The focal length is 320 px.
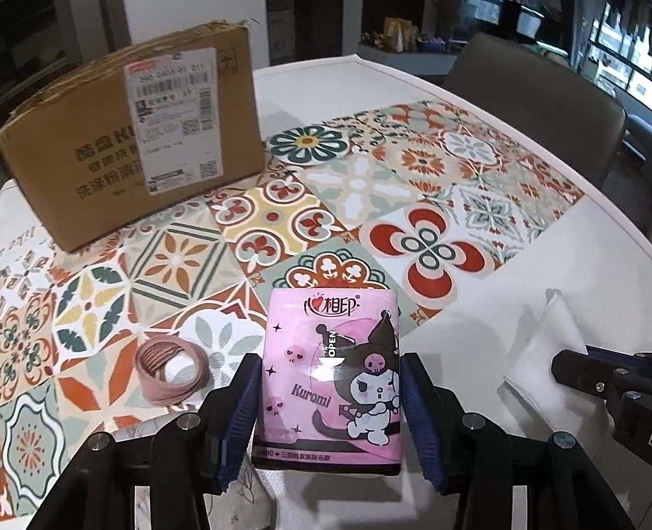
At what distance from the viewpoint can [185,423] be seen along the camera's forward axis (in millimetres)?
71

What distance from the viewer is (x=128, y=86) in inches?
7.18

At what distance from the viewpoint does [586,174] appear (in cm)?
36.6

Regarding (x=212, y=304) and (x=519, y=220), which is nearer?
(x=212, y=304)

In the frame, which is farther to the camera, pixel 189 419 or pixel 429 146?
pixel 429 146

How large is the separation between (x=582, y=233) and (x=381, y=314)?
30.9 cm

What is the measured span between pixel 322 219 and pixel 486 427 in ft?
0.723

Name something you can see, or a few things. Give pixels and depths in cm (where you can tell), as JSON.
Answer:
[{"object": "napkin", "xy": [550, 342], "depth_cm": 14.1}, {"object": "pink band roll", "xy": [172, 366]}, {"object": "pink tissue pack", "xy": [330, 384], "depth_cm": 10.3}, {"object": "grey printed cloth", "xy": [240, 508], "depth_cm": 12.3}, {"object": "patterned mat", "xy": [386, 196], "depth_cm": 28.9}, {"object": "cardboard box", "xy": [135, 143], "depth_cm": 21.9}]

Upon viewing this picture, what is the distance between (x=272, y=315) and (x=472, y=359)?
0.464ft

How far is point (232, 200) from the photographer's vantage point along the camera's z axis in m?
0.285

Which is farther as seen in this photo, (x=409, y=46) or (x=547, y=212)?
(x=409, y=46)

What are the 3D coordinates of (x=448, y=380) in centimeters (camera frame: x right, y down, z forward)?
(7.6, 7.1, 18.0)

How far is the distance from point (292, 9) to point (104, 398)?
3.727 meters

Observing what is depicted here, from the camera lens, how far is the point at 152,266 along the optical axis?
23.7 cm

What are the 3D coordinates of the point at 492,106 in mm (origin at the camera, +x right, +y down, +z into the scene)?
(298, -290, 473)

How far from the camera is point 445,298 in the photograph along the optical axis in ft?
0.716

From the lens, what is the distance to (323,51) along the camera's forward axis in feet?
8.557

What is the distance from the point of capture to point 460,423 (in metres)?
0.072
